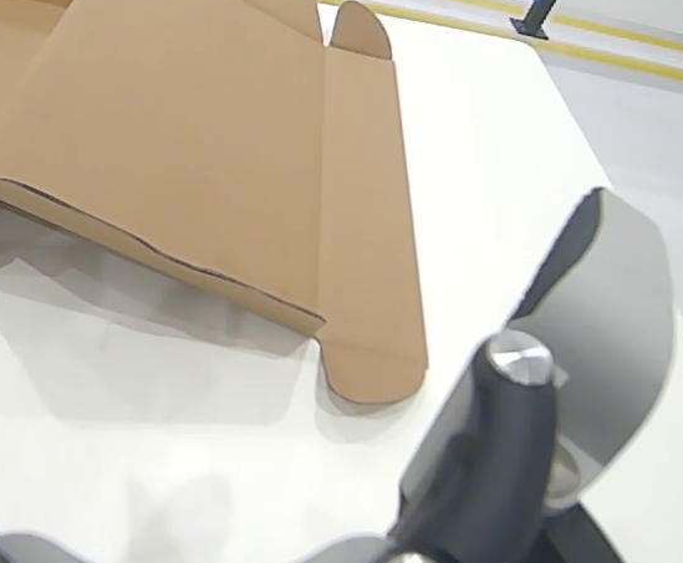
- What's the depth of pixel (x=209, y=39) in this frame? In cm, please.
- About 41.5 centimeters.
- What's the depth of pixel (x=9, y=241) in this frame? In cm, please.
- About 31.0 centimeters.
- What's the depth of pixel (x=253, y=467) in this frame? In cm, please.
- About 29.0 centimeters.
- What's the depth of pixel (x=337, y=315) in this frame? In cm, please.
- About 35.1 centimeters.
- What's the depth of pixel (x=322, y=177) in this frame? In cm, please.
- About 41.4 centimeters.
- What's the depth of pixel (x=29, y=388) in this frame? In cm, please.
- About 27.0 centimeters.
